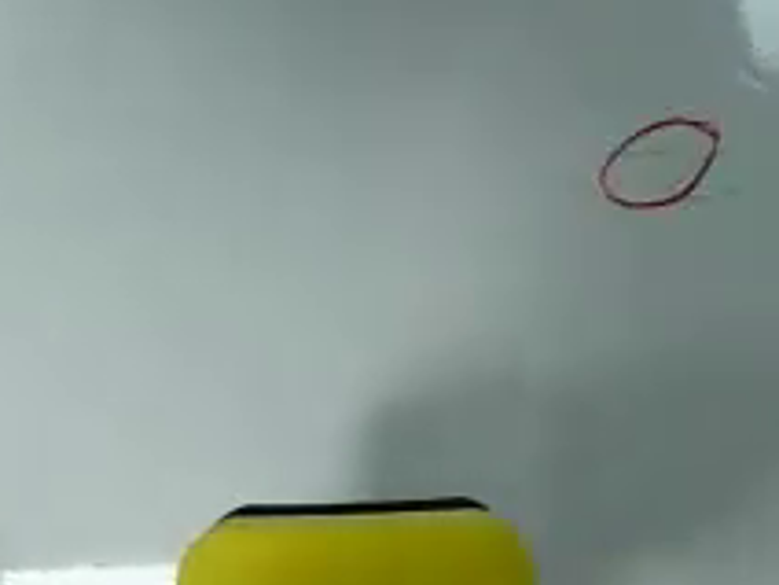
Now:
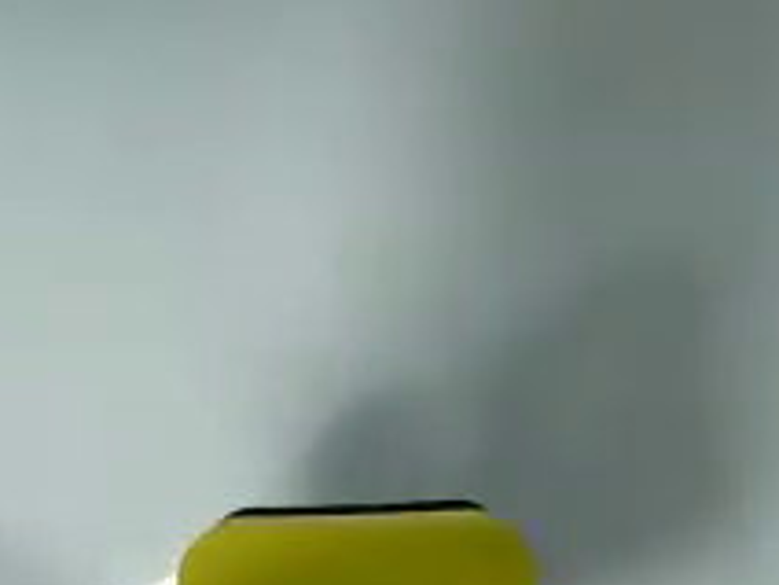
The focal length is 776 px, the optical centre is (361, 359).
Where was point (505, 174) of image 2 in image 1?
out of view
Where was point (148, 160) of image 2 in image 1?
out of view
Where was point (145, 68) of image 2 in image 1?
out of view
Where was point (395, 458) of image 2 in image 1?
out of view
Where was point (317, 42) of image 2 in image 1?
out of view
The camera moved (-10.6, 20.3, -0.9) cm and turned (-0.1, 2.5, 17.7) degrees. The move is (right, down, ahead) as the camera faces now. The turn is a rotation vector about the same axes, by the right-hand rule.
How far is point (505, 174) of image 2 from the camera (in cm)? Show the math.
Match in image 1: out of view, so can't triangulate
Estimated depth ≈ 17.2 cm
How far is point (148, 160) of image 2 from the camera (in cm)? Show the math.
Match in image 1: out of view, so can't triangulate
Estimated depth ≈ 17.5 cm
